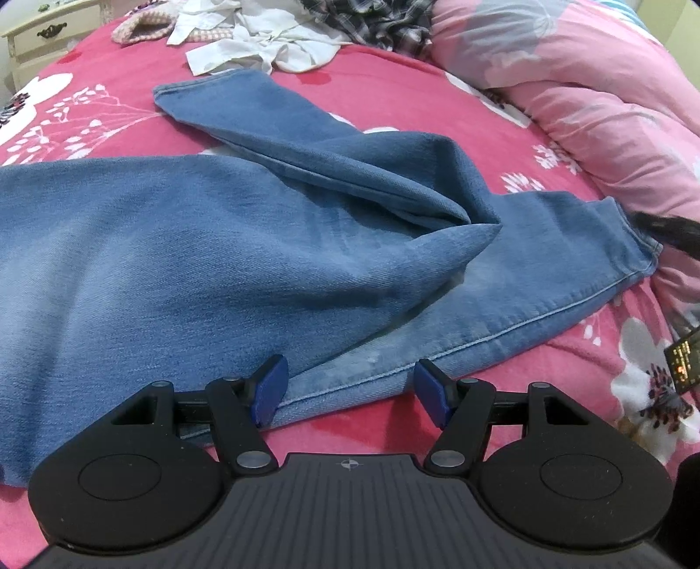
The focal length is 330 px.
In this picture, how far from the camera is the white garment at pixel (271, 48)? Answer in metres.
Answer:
0.32 m.
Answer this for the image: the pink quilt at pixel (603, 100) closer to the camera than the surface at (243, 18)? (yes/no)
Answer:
yes
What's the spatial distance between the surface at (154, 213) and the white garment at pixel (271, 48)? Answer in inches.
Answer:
Estimated: 12 in.
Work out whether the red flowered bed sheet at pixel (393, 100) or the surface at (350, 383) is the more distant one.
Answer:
It's the red flowered bed sheet at pixel (393, 100).
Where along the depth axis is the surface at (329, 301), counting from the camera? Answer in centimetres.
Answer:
Depth: 17 cm.
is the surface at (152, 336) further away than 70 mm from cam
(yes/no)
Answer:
yes
